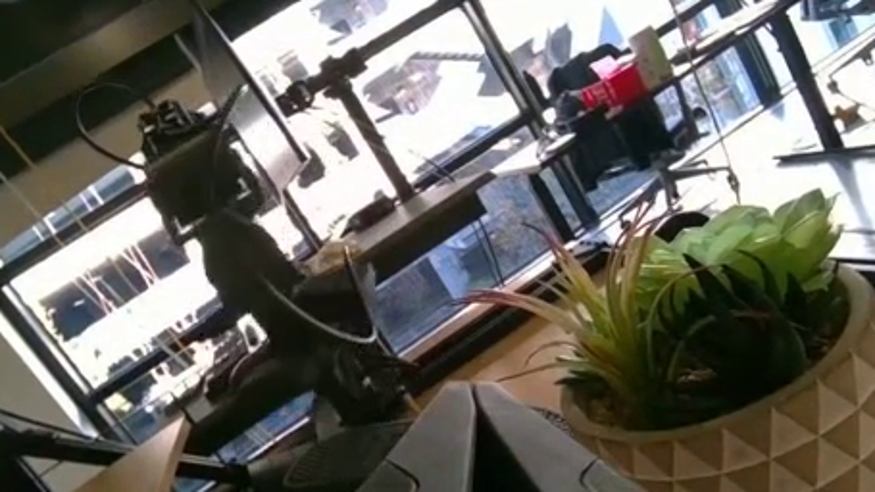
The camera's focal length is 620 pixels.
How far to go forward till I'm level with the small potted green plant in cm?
9.9 centimeters
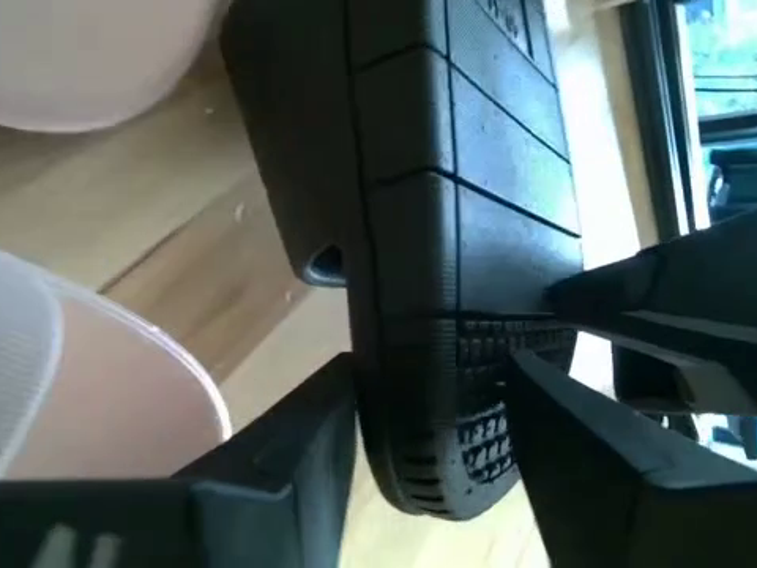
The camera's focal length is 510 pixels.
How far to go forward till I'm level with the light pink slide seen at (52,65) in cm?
3.1 centimeters
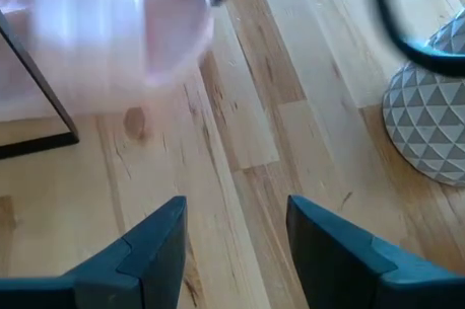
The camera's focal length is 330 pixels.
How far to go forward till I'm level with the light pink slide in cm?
16.1 centimeters
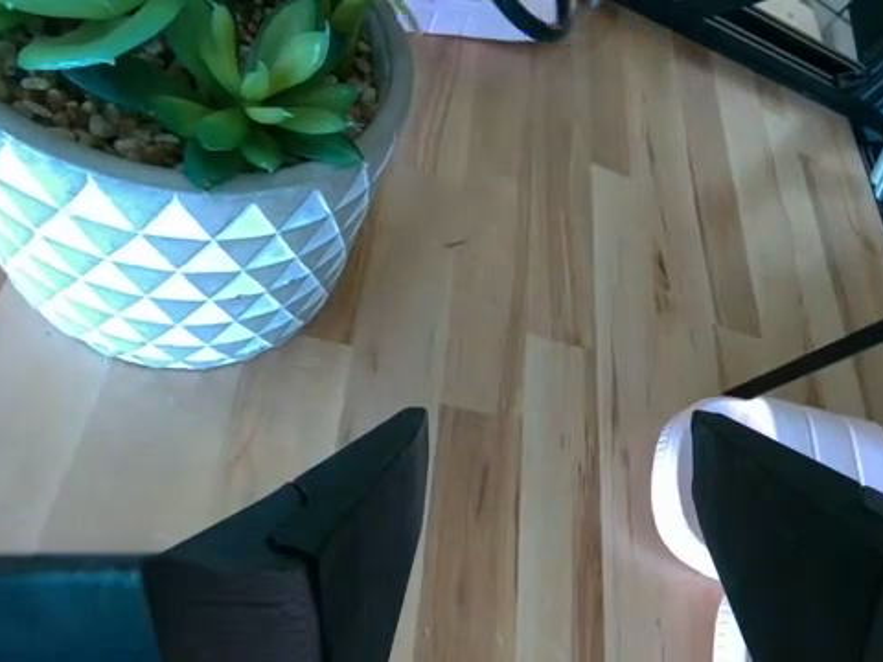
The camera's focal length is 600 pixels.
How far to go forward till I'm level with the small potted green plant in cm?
5.9 centimeters
